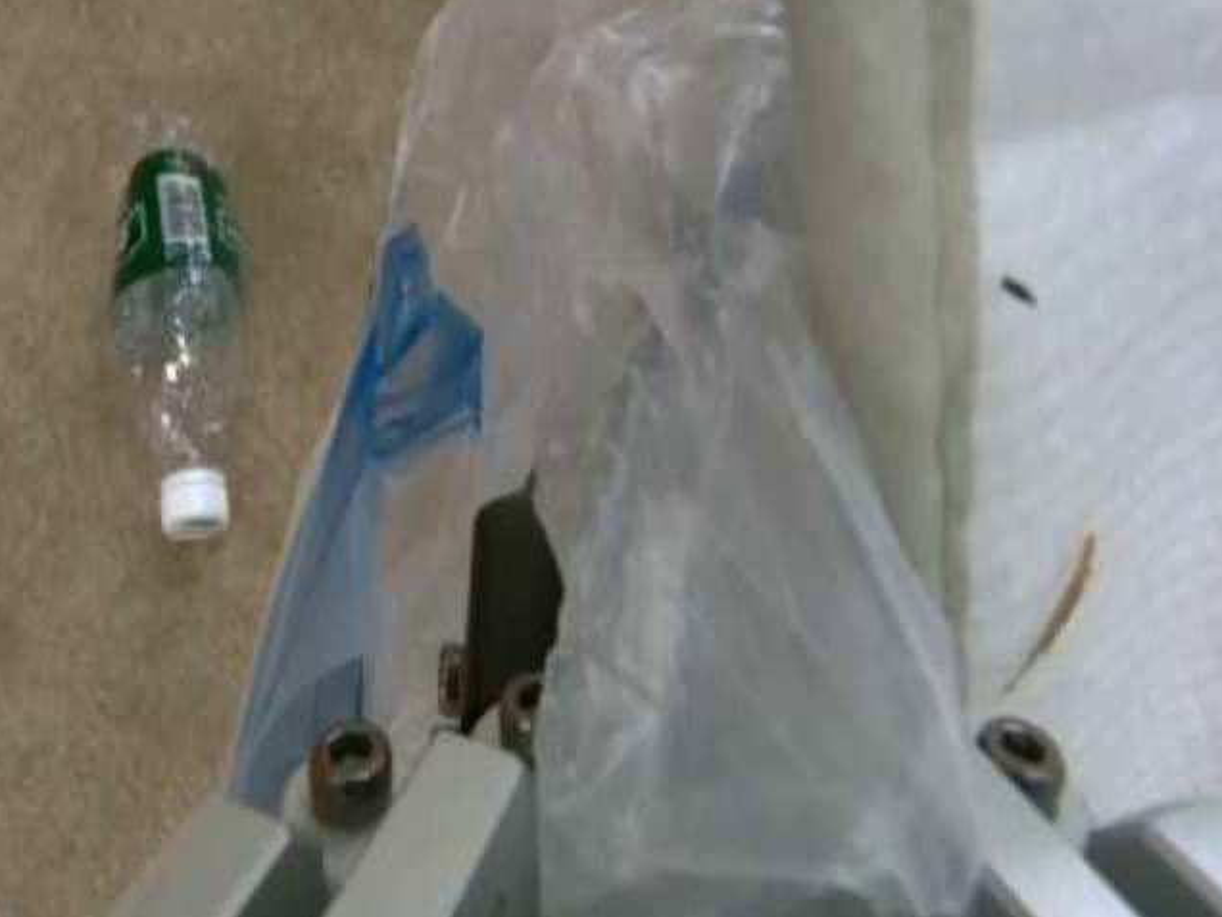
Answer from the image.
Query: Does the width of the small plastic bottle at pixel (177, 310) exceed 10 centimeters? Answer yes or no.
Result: no
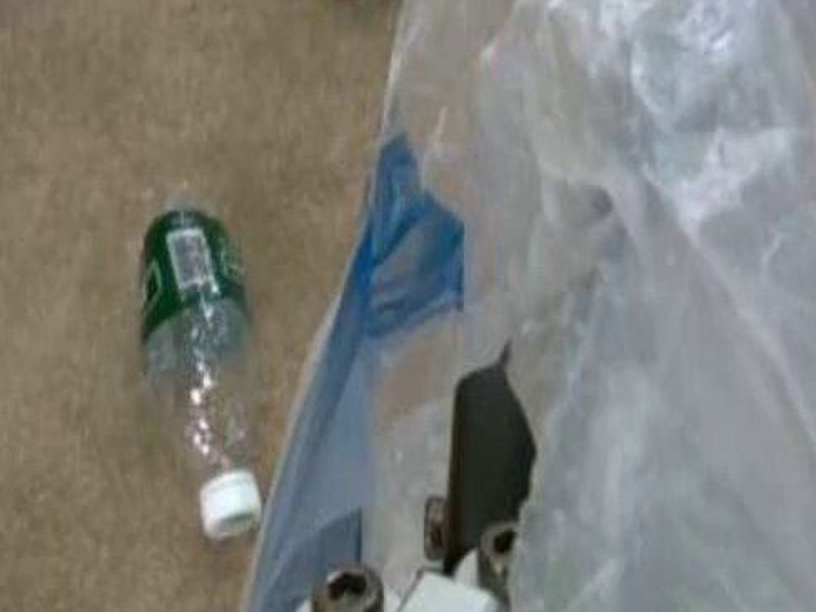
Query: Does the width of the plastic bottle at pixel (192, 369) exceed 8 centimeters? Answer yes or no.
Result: no
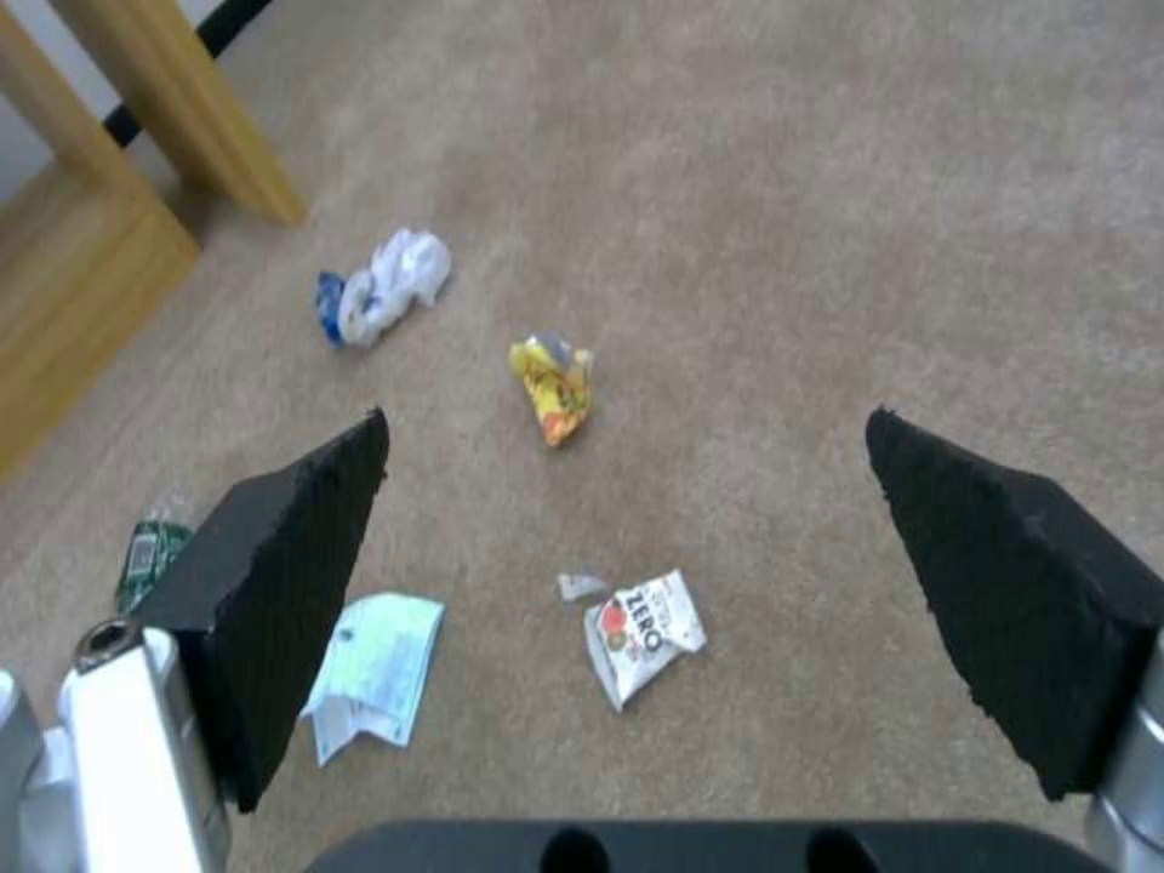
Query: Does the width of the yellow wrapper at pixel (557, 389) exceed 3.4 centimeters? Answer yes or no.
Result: yes
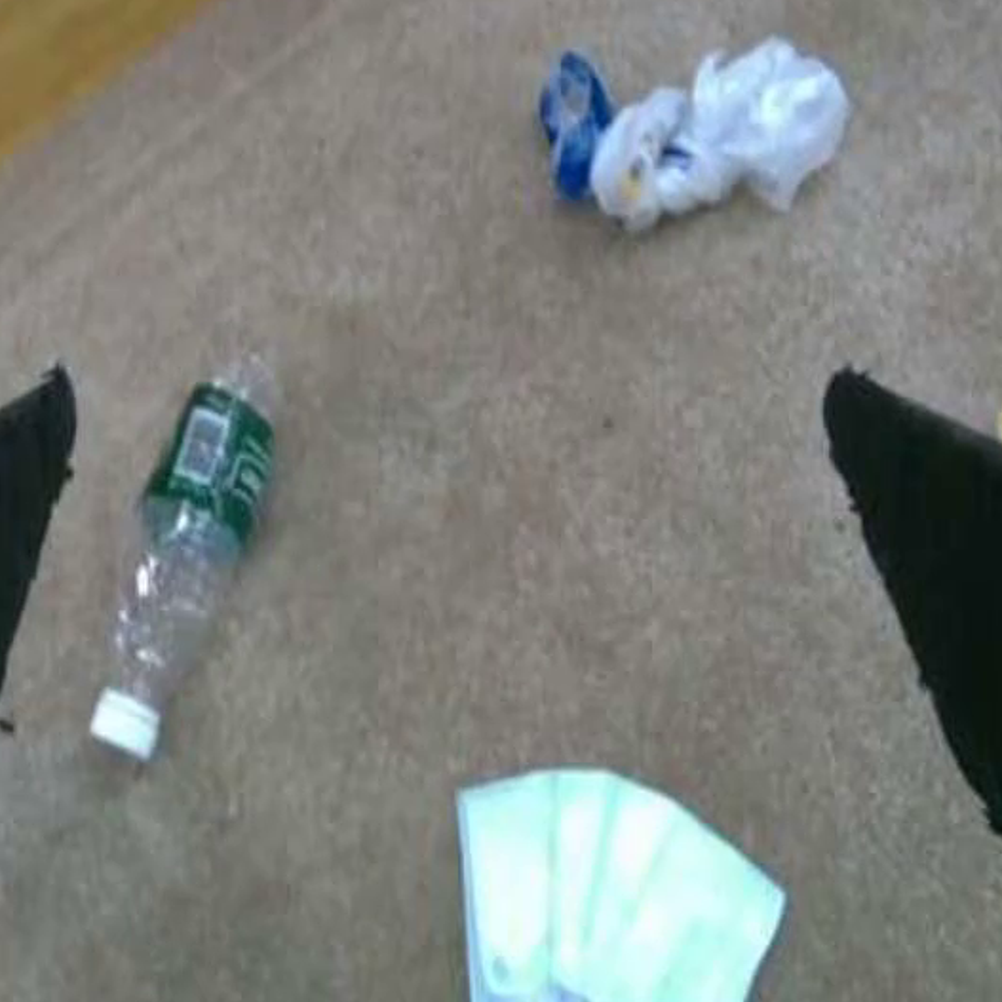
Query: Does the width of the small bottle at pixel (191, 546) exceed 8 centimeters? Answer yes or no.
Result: no
